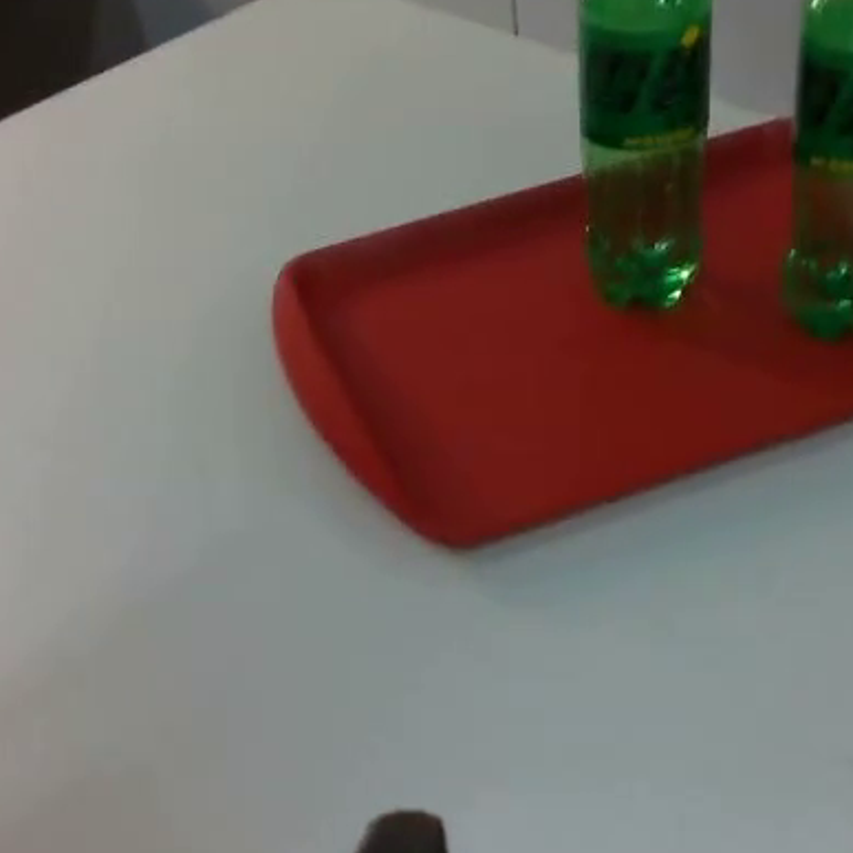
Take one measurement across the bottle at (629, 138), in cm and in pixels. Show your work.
Physical size ≈ 6.0 cm
Edge pixels: (580, 138), (704, 138)
Apparent size = 704 − 580 = 124 px
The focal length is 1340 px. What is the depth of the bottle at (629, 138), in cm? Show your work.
Depth = focal length × physical size ÷ apparent size = 1340 × 6.0 ÷ 124 = 64.8 cm
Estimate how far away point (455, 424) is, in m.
0.663
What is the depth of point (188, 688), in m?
0.563
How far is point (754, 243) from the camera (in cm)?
75.2
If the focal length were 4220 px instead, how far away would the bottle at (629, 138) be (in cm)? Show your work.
Depth = focal length × physical size ÷ apparent size = 4220 × 6.0 ÷ 124 = 204.2 cm
